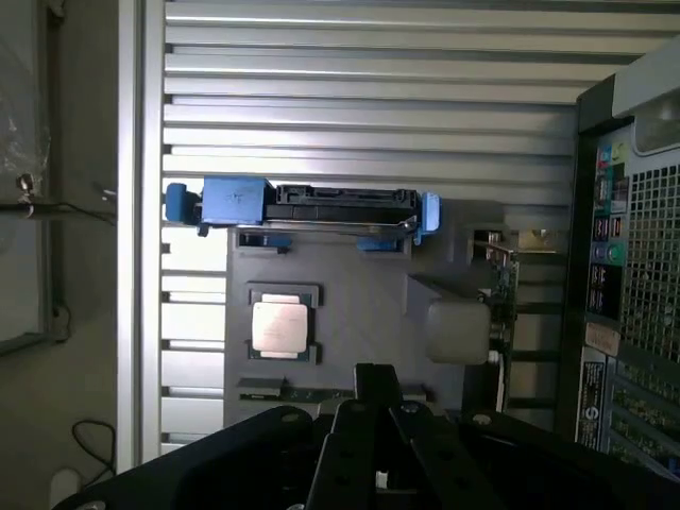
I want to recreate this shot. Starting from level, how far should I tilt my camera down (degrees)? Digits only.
88
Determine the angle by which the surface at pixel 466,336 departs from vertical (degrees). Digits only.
90
